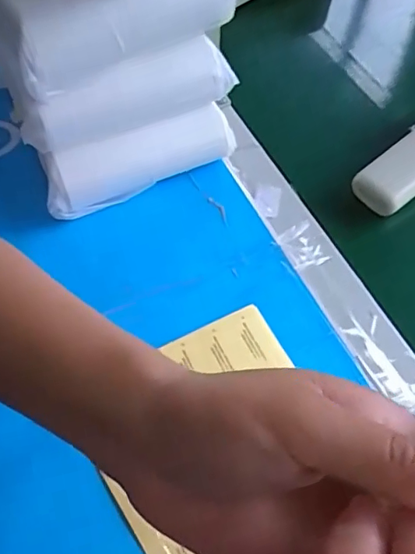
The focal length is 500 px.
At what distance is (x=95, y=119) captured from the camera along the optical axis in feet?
1.170

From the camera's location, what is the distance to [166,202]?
421 millimetres

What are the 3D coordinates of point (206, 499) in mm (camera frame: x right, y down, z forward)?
(0, 71, 157)

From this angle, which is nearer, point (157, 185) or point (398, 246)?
point (157, 185)

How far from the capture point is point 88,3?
0.310m

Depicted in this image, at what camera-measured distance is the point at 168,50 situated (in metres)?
0.354

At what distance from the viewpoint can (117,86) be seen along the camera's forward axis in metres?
0.346

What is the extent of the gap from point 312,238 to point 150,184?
0.442 ft

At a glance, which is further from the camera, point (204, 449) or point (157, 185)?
point (157, 185)

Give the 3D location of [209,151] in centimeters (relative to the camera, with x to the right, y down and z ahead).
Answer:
(0.1, -10.0, 41.1)

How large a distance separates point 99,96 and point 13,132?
0.459ft

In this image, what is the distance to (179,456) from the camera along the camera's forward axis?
0.157 meters

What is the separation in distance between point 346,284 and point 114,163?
0.197 metres

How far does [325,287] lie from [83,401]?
23.1 cm

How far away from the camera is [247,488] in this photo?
150 mm

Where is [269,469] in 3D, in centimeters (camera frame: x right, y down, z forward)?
(1.8, 5.6, 14.4)

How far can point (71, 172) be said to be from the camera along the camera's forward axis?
1.233 ft

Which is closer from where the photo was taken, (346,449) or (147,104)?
(346,449)

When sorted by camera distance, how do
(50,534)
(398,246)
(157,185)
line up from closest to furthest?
(50,534) < (157,185) < (398,246)

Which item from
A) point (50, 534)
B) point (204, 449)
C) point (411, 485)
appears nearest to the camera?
point (411, 485)

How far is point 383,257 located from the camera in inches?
20.88

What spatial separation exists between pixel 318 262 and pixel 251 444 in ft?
0.839

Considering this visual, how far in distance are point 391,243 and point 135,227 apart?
0.866 feet
